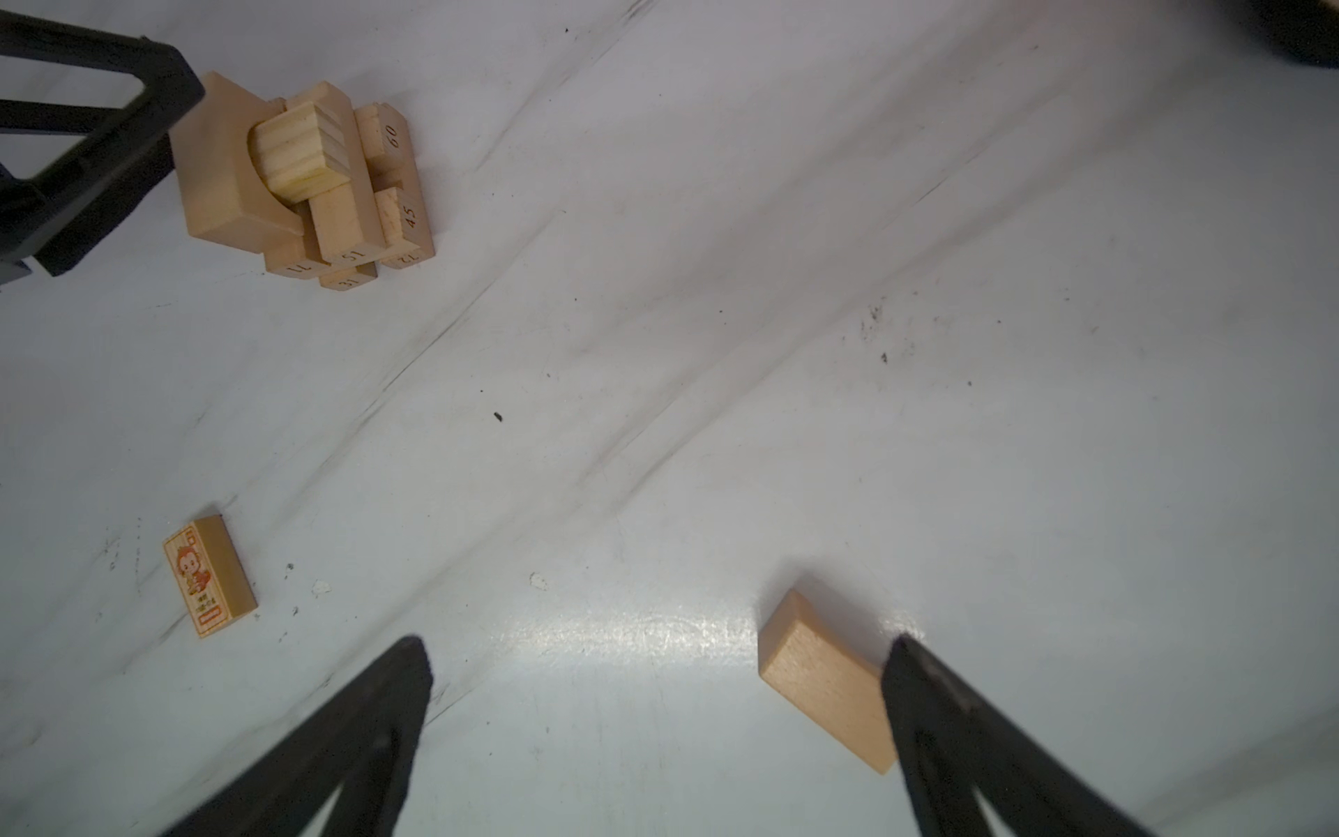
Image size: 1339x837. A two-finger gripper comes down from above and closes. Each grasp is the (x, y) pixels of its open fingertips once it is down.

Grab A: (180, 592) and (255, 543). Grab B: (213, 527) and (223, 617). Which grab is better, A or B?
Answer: A

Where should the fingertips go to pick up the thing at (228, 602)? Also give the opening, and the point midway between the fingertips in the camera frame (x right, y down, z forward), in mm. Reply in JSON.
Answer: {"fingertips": [[209, 494], [245, 644]], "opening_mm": 88, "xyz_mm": [-259, 99, 284]}

